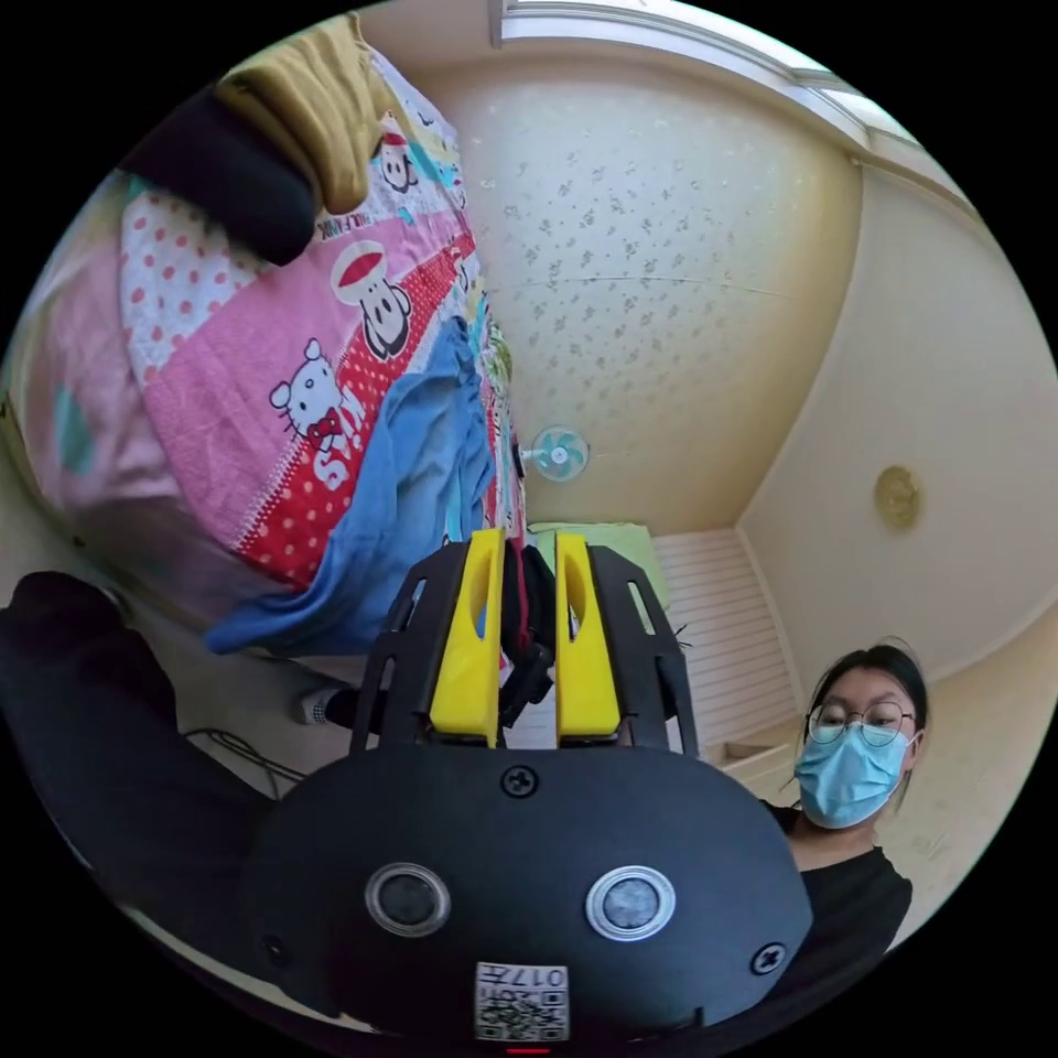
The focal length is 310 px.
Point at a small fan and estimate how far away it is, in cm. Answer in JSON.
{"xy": [560, 453], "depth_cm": 188.0}
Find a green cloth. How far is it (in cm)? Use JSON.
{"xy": [634, 541], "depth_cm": 276.1}
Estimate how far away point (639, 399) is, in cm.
187.8
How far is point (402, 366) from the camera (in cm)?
41.2
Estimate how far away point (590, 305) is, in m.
1.39
